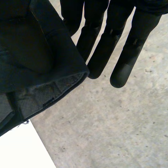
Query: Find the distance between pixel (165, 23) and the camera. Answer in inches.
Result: 22.8 inches
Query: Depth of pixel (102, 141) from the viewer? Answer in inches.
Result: 22.6 inches
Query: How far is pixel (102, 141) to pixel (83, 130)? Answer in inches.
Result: 3.5 inches
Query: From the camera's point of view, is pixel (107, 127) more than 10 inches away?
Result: yes
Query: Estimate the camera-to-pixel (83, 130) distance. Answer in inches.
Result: 23.8 inches
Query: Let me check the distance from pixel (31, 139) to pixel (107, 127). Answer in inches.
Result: 13.3 inches
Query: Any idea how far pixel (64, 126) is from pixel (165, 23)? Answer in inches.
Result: 24.2 inches
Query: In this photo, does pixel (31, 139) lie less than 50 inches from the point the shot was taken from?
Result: yes
